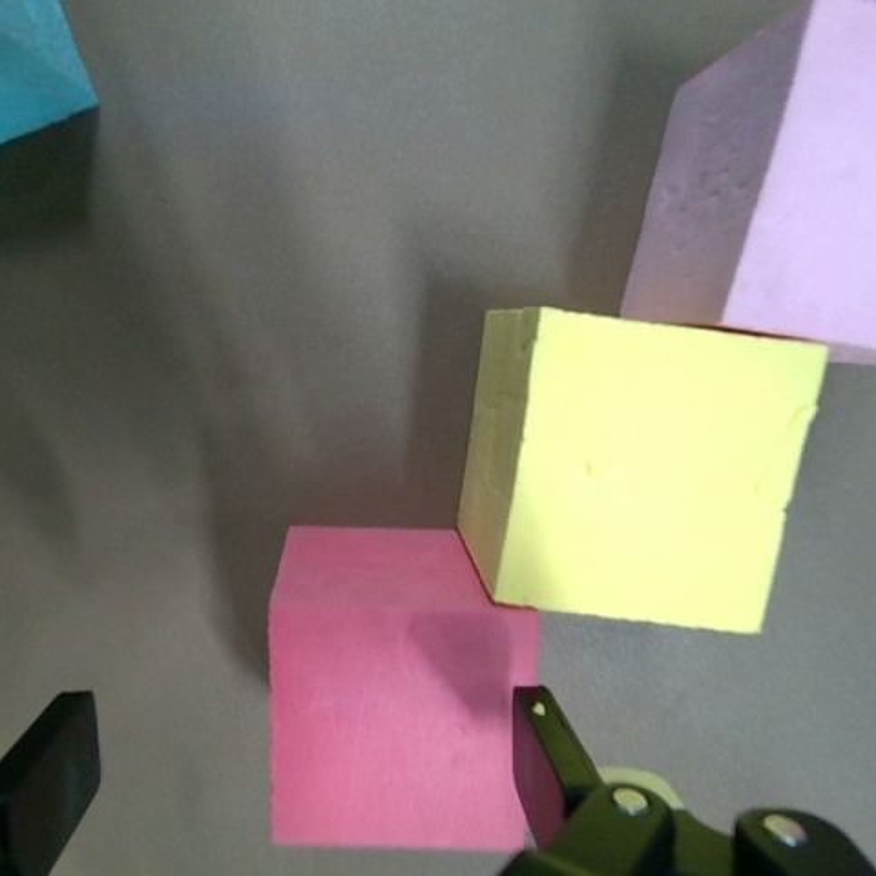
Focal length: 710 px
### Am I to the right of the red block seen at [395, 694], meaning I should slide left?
no

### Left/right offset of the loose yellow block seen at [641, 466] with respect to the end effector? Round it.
From here, 3 inches to the right.

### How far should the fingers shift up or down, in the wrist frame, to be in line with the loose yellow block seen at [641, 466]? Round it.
Shift 2 inches up to line up.

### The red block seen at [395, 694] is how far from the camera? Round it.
Its depth is about 6 inches.

